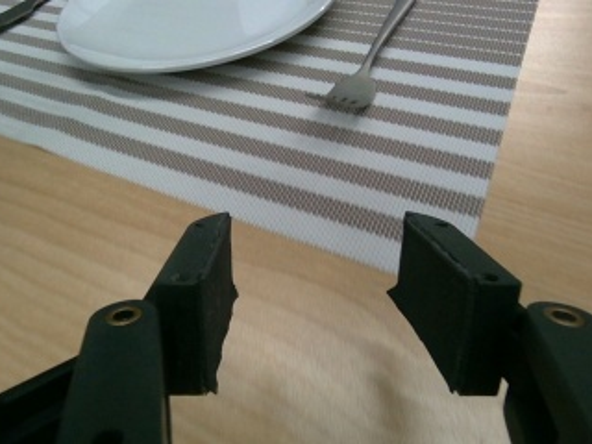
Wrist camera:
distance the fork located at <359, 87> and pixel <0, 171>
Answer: around 20.0 centimetres
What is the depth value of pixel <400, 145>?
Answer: around 19.3 centimetres
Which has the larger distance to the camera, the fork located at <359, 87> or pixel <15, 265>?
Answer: the fork located at <359, 87>
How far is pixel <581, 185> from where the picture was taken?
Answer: around 17.0 centimetres
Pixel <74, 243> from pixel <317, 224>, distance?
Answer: around 10.8 centimetres
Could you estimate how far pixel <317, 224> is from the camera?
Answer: around 16.9 centimetres
